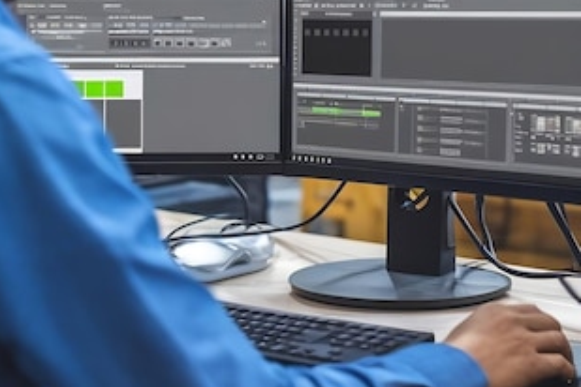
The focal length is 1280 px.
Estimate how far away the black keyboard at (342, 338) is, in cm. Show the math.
Opposite edges: (226, 310), (434, 341)
Real span ≈ 19.8 cm
Span in pixels = √((434 − 226)² + (341 − 310)²) = 210 px
Depth = focal length × real span ÷ span in pixels = 1280 × 19.8 ÷ 210 = 120.7 cm
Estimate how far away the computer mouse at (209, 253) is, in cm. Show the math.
Opposite edges: (172, 256), (244, 252)
Real span ≈ 9.3 cm
Span in pixels = √((244 − 172)² + (256 − 252)²) = 72 px
Depth = focal length × real span ÷ span in pixels = 1280 × 9.3 ÷ 72 = 165.3 cm
